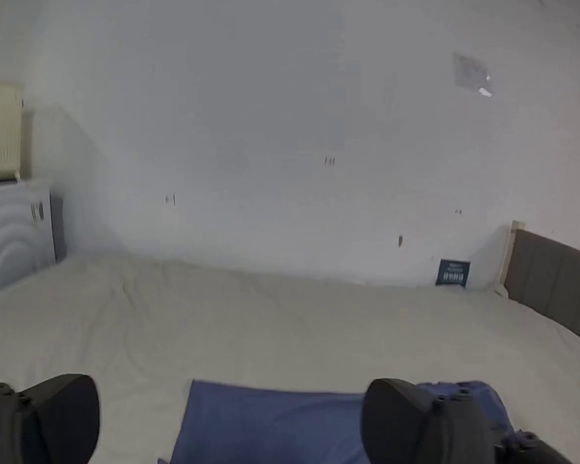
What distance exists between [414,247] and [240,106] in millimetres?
932

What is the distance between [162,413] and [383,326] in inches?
24.47

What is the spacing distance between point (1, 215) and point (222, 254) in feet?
3.110

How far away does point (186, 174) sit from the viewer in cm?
109.8

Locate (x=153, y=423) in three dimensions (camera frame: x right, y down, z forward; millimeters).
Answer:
(-200, 302, 334)

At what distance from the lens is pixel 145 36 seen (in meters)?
0.958

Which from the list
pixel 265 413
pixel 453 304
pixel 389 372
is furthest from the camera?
pixel 453 304

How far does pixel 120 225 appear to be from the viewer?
44.55 inches

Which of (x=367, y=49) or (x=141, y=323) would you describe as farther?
(x=367, y=49)

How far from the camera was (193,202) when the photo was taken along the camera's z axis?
111.9 cm

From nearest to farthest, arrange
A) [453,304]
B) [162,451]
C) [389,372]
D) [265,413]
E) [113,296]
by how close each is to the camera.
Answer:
[162,451] → [265,413] → [389,372] → [113,296] → [453,304]

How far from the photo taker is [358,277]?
1.188 metres

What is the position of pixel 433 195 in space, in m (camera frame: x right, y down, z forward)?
(0.624, -0.160, 1.133)

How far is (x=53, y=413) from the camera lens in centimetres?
4.8

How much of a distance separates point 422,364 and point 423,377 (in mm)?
55

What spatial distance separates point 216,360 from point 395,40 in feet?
4.392

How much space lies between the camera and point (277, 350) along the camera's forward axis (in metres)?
0.598

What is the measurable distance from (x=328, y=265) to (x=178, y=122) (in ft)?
2.832

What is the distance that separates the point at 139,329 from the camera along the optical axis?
0.576 m

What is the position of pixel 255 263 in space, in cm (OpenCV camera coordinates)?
(-14.3, 13.3, 116.8)

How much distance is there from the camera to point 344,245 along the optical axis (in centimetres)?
116.2

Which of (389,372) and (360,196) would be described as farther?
(360,196)

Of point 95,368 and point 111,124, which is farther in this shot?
point 111,124
